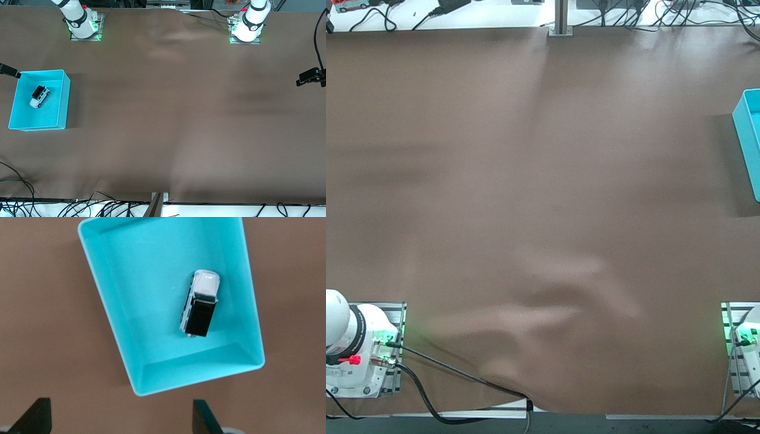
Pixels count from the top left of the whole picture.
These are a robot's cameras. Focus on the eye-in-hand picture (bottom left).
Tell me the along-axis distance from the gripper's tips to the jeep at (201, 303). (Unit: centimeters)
29.1
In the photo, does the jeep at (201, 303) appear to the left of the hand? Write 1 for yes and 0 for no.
0
